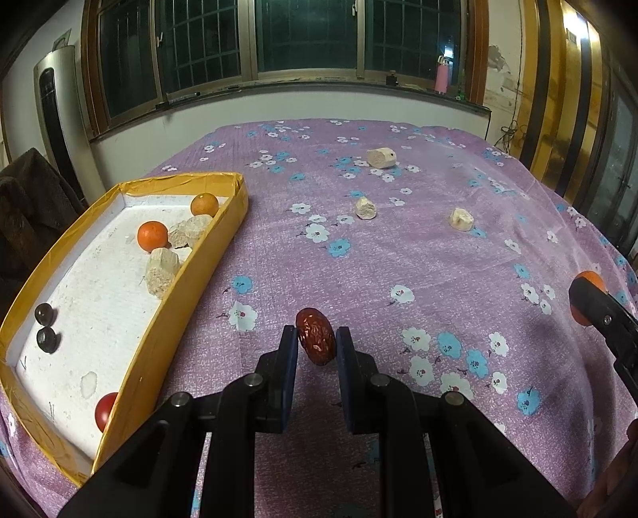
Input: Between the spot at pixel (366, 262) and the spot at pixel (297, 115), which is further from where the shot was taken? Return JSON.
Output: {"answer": "spot at pixel (297, 115)"}
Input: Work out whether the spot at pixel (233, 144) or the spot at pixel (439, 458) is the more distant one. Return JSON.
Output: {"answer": "spot at pixel (233, 144)"}
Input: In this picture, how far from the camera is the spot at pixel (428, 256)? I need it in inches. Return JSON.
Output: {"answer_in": 8.1}
